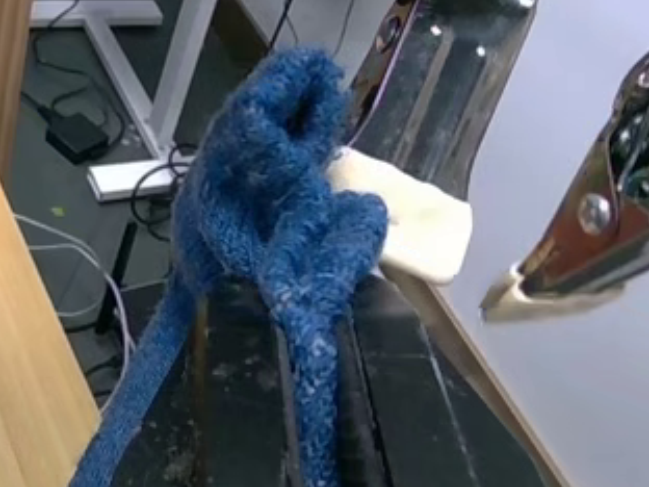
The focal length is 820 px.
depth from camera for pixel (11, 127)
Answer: Roughly 0.447 m.
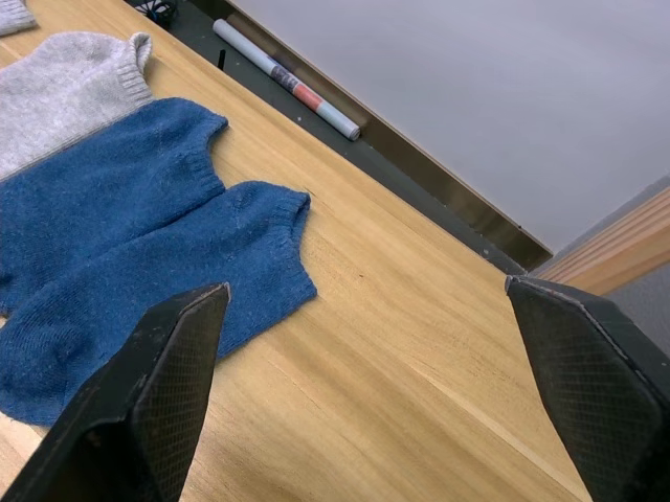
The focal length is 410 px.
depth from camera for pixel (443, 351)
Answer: Roughly 0.228 m.
